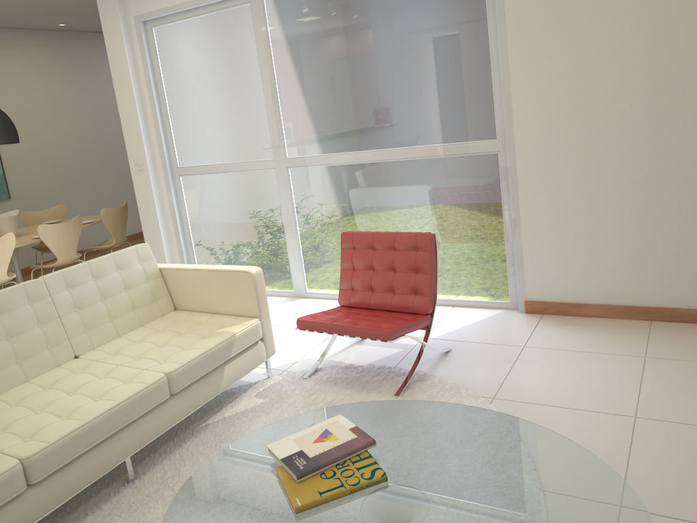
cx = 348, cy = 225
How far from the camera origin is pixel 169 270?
13.2ft

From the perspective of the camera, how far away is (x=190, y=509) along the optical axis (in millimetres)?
2013

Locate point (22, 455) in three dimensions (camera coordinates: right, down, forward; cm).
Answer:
(-132, 93, 244)

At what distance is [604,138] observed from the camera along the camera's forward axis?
3.89 meters

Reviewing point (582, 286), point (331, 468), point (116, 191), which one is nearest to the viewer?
point (331, 468)

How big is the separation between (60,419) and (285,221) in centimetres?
288

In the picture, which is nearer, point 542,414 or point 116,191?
point 542,414

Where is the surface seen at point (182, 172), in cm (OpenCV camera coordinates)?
(-161, -52, 584)

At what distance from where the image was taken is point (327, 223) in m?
5.17

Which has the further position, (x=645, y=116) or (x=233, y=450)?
(x=645, y=116)

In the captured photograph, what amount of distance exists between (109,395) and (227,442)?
66cm

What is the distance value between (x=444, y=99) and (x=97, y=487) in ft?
10.7

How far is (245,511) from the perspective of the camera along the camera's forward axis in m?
1.97

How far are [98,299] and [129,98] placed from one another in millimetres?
2738

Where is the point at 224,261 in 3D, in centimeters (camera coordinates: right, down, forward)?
(-121, 34, 586)

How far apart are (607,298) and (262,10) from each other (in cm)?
347

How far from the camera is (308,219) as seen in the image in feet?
17.3

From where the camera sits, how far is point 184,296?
13.2ft

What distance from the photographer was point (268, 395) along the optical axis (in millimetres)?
3627

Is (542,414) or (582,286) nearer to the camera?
(542,414)

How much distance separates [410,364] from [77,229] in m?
4.09

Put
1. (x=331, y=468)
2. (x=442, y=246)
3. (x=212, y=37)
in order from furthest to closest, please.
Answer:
1. (x=212, y=37)
2. (x=442, y=246)
3. (x=331, y=468)

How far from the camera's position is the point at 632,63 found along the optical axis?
12.2 feet
